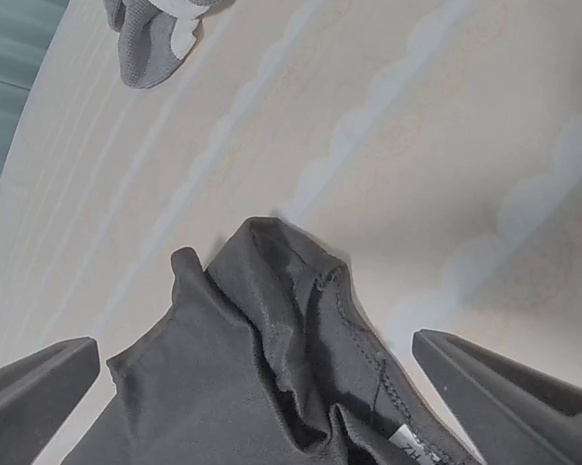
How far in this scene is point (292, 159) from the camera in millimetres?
174

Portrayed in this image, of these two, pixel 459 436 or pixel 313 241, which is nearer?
pixel 459 436

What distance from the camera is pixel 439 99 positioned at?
0.128 m

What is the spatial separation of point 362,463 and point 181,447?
119 millimetres

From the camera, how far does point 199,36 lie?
240 millimetres

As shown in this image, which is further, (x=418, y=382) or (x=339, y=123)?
(x=339, y=123)

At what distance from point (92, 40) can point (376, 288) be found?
60.2 cm

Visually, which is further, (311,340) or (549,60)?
(311,340)

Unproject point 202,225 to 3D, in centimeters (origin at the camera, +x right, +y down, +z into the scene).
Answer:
(-5.5, -0.4, 21.4)

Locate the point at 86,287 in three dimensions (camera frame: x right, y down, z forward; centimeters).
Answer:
(-21.5, 6.5, 33.3)

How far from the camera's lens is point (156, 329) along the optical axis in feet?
0.717

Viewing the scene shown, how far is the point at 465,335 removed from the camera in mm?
119

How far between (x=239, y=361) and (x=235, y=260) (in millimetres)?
49

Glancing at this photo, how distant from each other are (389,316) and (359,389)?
0.108ft

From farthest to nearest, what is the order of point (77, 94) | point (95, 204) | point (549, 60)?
point (77, 94) → point (95, 204) → point (549, 60)

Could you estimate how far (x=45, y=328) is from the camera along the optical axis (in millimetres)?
425

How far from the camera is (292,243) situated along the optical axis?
0.163 m

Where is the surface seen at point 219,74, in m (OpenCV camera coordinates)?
(-0.049, -0.109, 0.219)

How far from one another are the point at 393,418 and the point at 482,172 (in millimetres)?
99

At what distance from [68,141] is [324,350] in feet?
1.641

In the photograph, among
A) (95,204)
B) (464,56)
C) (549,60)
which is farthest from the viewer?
(95,204)

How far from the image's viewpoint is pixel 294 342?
0.481 ft

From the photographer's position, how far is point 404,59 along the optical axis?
0.138 metres
